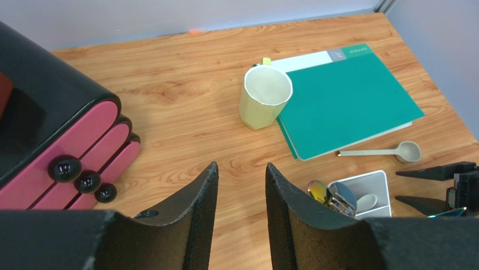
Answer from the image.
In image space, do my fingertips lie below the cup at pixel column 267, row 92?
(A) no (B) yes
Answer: B
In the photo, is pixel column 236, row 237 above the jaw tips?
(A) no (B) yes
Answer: A
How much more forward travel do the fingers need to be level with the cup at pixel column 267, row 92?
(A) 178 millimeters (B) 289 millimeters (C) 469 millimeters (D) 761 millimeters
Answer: B
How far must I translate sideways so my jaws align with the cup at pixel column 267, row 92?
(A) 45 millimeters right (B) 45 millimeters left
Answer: A
